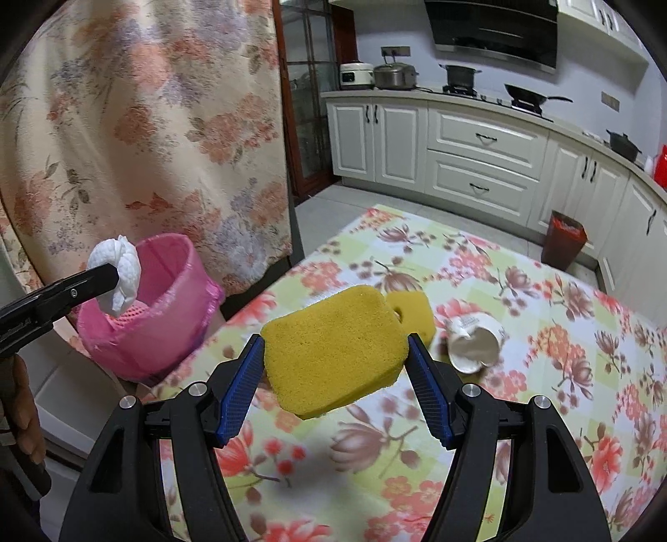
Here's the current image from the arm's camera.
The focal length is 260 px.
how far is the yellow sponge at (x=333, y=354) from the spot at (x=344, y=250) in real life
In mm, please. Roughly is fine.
303
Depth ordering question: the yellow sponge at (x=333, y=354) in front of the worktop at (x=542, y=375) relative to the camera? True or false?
True.
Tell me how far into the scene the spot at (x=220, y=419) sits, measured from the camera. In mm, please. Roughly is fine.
65
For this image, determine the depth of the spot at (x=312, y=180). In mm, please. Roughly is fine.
2002
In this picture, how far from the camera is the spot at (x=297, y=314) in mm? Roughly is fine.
125
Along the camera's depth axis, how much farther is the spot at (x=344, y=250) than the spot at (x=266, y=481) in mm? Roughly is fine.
233
